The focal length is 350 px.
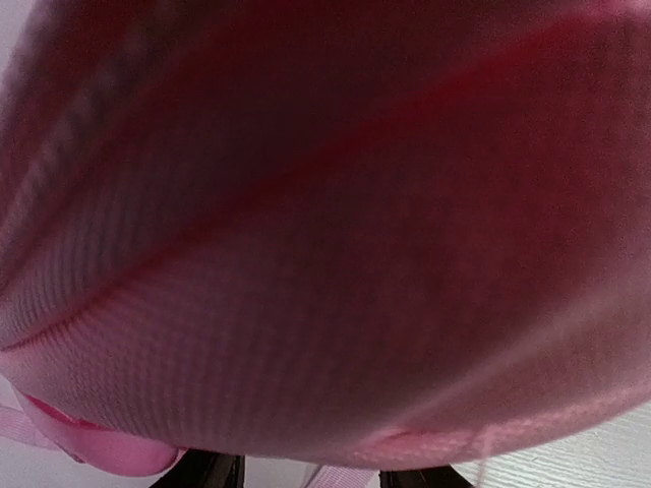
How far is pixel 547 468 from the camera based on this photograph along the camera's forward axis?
5.14 inches

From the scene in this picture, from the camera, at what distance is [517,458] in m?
0.14

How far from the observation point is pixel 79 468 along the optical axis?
15.9cm
